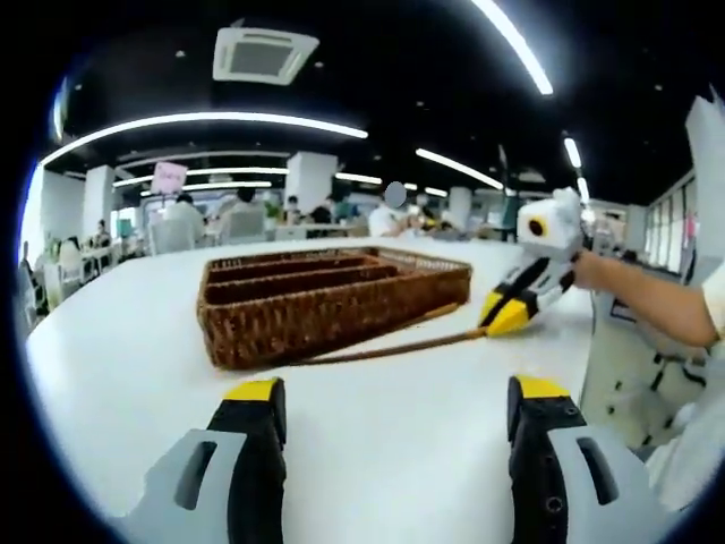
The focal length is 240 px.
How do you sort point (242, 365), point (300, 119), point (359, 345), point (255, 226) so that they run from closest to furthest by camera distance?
point (242, 365) → point (359, 345) → point (255, 226) → point (300, 119)

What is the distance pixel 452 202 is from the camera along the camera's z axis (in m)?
5.20

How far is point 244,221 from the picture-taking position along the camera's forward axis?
200.9 centimetres

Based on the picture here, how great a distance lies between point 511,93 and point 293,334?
349.2cm

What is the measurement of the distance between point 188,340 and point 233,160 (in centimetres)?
532.7

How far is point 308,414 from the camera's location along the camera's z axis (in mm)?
122

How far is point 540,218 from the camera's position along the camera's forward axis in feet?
0.74

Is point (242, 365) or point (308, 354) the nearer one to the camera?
point (242, 365)

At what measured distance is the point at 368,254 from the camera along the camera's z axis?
519mm

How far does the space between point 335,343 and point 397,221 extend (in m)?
1.66

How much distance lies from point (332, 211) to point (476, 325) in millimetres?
3795

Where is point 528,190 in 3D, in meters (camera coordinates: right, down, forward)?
(2.989, -1.838, 4.117)

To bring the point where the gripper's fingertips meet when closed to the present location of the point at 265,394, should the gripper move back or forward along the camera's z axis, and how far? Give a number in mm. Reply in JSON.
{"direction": "back", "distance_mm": 36}

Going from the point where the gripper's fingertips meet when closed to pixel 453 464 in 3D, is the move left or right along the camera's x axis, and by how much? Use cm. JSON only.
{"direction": "right", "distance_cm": 3.7}

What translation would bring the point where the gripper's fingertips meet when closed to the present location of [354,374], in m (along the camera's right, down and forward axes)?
(-0.020, 0.020, 0.043)

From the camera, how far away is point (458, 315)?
28.7cm

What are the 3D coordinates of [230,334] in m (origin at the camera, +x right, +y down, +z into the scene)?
(-0.114, 0.041, 0.148)

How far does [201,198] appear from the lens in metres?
3.59

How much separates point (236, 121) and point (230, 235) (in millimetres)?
2534

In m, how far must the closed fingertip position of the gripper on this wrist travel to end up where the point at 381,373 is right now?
0.05

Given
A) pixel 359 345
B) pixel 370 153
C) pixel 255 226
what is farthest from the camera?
pixel 370 153

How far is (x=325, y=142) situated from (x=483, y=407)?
192.56 inches

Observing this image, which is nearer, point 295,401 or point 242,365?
point 295,401

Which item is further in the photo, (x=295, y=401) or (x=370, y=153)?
(x=370, y=153)

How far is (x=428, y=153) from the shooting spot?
4117mm

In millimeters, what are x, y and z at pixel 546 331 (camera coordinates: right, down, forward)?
(194, 63, 236)

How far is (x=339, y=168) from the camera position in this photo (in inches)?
172.11
